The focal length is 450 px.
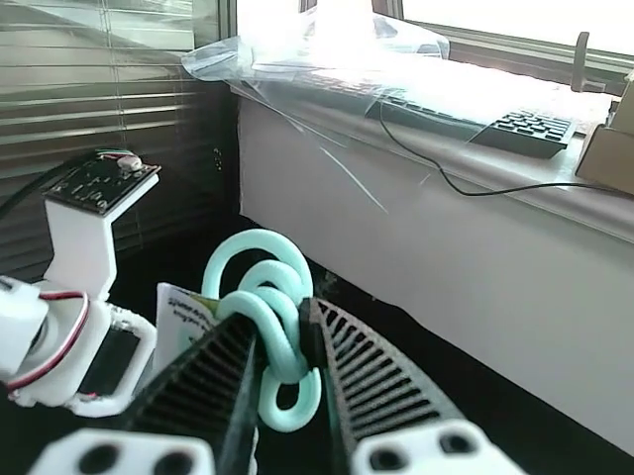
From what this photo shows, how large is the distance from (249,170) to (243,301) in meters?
0.683

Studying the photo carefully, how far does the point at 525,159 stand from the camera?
0.455 meters

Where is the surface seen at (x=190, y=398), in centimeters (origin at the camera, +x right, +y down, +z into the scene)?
(-2.8, 3.3, 9.2)

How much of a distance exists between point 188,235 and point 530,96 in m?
0.579

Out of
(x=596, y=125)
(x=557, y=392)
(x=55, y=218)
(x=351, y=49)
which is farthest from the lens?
(x=351, y=49)

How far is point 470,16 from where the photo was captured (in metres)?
0.809

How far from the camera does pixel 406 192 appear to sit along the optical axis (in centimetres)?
55.2

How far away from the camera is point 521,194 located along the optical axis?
0.435 meters

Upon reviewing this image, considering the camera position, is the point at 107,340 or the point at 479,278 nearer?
the point at 107,340

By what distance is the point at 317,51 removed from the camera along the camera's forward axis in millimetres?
647

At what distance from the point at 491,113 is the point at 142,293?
52.2 cm

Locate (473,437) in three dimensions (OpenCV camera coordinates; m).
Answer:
(0.025, 0.034, 0.077)

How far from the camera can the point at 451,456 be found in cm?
7.4

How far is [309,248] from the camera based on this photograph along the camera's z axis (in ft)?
2.427

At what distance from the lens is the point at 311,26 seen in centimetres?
71.2

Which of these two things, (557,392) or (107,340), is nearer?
(107,340)

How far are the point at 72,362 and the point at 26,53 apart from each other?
1.647ft

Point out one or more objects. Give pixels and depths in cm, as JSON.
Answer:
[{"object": "white wall", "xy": [446, 257], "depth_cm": 55.0}]
